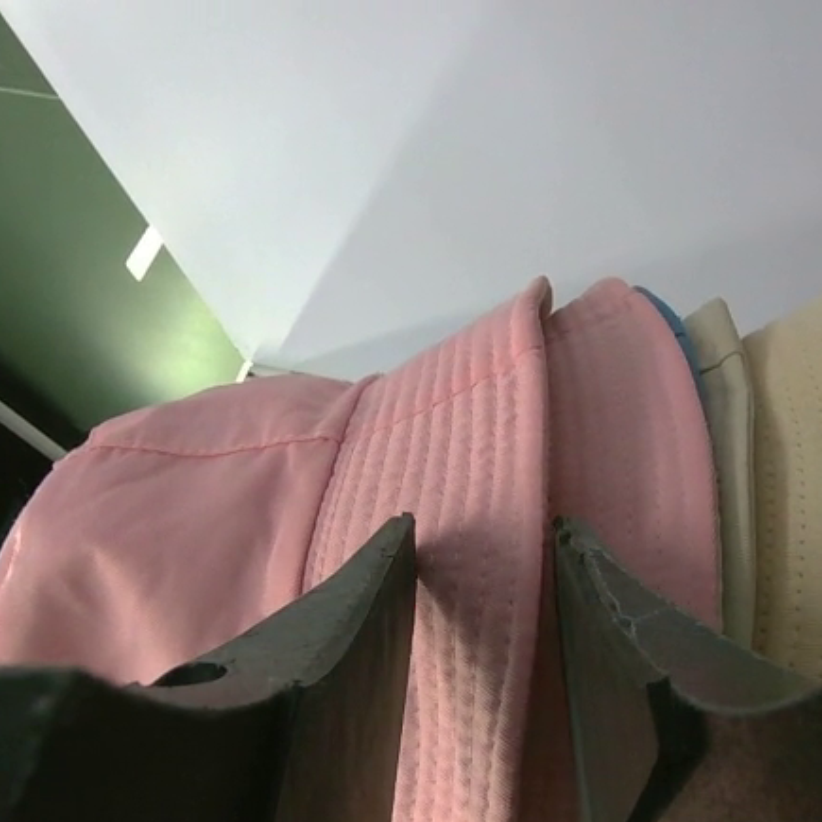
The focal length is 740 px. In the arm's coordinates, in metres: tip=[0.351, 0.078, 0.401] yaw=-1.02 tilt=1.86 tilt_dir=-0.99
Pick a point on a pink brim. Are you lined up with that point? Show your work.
Pink brim: at (456, 454)
Going straight down, the gripper lands at: (483, 539)
Offset right in the image ≈ 0.016 m, ignoring height (the point only appears left of the landing spot because of the viewpoint)
Offset up in the image ≈ -0.003 m
Image right, in the arm's axes = (cos(yaw), sin(yaw)) = (cos(-1.02), sin(-1.02)) = (0.523, -0.852)
Image up, in the arm's axes = (-sin(yaw), cos(yaw)) = (0.852, 0.523)
Move = offset right × image right + offset up × image up = 0.016 × (0.523, -0.852) + (-0.003) × (0.852, 0.523) = (0.006, -0.015) m
Target = tip + move = (0.351, 0.078) + (0.006, -0.015) = (0.357, 0.063) m
Length of the move = √(0.006² + (-0.015)²) = 0.016 m
Lined up (within 0.02 m)? 0.016 < 0.02, so yes
